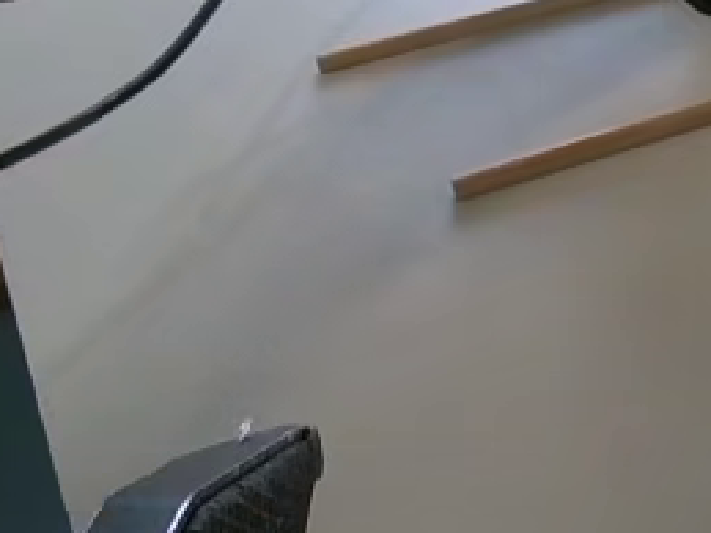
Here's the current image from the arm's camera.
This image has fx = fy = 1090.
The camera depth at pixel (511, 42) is 460 millimeters.
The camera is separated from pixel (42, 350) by 401 millimeters.
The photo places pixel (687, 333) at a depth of 325 millimeters.
